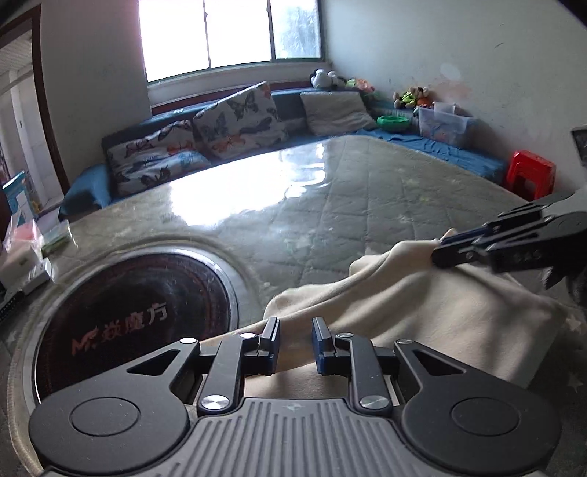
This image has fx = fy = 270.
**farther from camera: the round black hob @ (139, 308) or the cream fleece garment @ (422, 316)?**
round black hob

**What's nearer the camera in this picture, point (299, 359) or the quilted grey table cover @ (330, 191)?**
point (299, 359)

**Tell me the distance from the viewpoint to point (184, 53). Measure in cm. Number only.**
191.8

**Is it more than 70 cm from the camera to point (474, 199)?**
no

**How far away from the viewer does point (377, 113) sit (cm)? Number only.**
214.3

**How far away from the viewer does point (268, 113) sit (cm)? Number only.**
177.1

